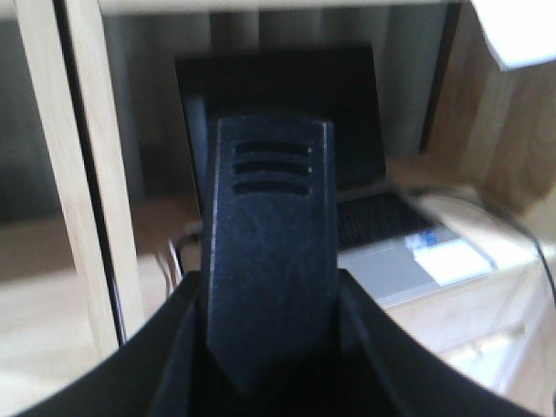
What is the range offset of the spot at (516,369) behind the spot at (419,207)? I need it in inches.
4.6 inches
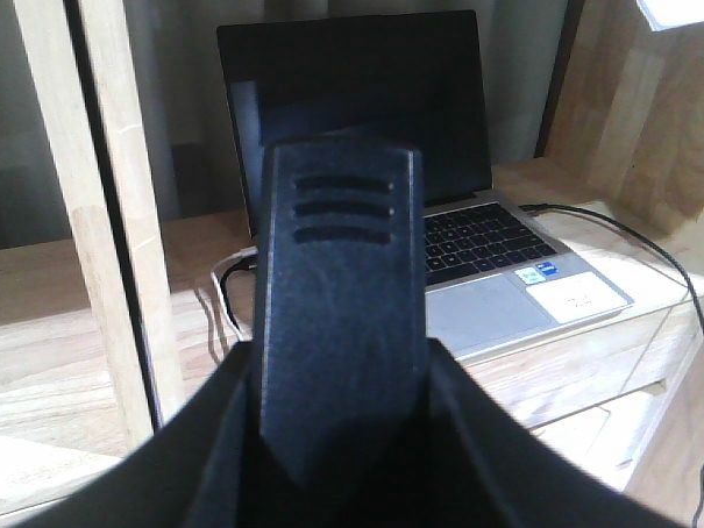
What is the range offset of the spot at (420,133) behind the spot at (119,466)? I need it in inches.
23.1 inches
